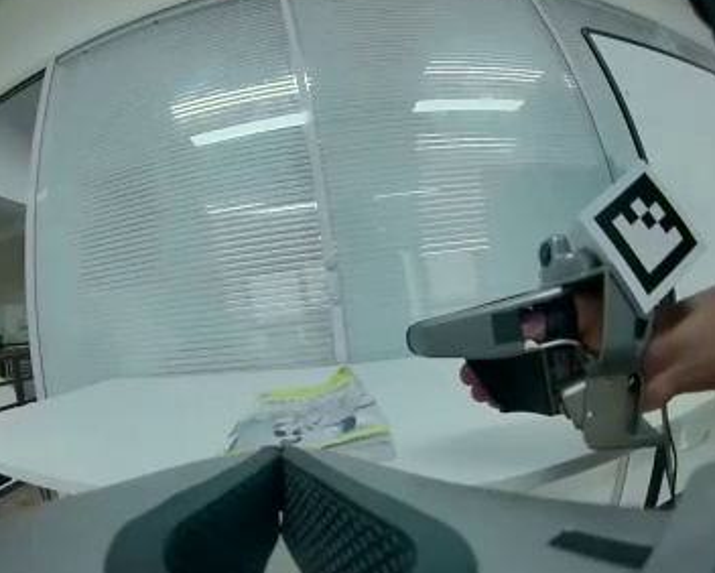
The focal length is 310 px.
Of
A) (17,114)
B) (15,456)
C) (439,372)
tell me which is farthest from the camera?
(17,114)

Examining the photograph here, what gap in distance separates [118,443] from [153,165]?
85.2 cm

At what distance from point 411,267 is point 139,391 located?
2.597ft

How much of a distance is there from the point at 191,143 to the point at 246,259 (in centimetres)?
42.6

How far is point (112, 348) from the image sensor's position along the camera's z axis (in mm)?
743

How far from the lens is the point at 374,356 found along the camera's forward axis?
2.799 feet

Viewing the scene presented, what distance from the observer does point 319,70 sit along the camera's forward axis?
87.5 centimetres

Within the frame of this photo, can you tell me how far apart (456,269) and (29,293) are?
1420mm

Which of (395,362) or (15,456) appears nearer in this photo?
(15,456)

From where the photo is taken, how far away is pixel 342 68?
884 millimetres

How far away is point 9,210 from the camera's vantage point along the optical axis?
1192 millimetres

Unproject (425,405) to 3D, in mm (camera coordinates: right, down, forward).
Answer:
(110, 181, 467)

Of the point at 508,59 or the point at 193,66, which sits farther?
the point at 508,59

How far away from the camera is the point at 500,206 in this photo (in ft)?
2.988

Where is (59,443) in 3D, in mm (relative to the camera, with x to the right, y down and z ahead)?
(-403, 230, 269)

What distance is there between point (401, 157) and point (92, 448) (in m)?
0.977

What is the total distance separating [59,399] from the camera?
48.9 cm

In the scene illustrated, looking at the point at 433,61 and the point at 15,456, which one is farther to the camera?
the point at 433,61

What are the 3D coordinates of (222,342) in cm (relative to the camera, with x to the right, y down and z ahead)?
(-37.8, 16.2, 80.1)

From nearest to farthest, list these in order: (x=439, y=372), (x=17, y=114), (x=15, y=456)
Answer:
(x=15, y=456)
(x=439, y=372)
(x=17, y=114)

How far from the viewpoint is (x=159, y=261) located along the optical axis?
78.3 cm

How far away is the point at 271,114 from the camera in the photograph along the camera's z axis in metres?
0.850

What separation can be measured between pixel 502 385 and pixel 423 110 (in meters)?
0.922
